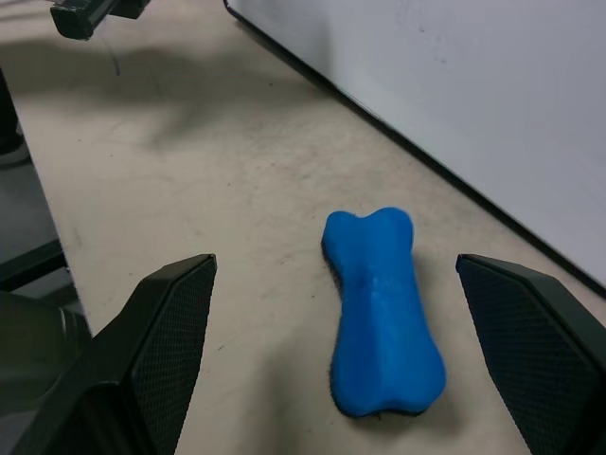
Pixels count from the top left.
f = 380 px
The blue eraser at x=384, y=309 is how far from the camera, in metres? about 0.131 m
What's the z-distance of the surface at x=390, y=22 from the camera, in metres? about 0.176 m
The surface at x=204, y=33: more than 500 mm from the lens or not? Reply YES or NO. NO
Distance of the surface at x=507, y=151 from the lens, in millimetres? about 160 mm
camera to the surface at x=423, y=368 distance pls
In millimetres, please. about 120 mm
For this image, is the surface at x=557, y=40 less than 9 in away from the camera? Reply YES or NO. YES
